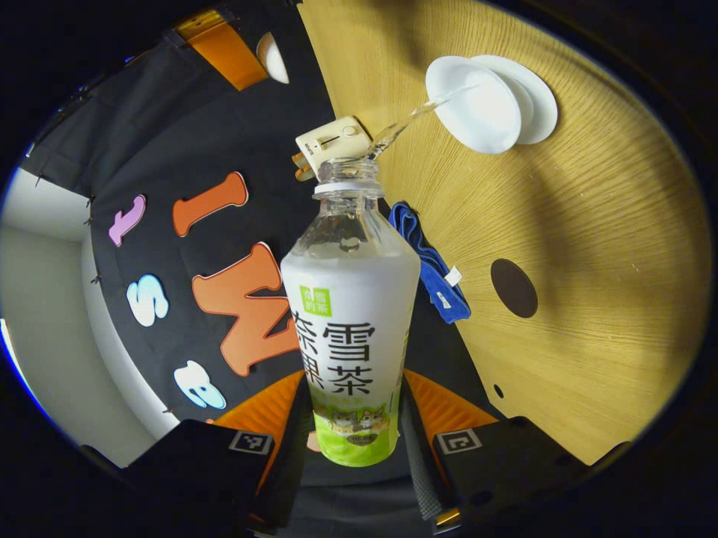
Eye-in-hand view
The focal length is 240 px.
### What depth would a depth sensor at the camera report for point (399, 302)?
about 8.5 cm

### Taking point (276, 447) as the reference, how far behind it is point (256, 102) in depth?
about 42.3 cm

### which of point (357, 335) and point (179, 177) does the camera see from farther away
point (179, 177)

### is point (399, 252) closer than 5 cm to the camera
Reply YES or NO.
NO

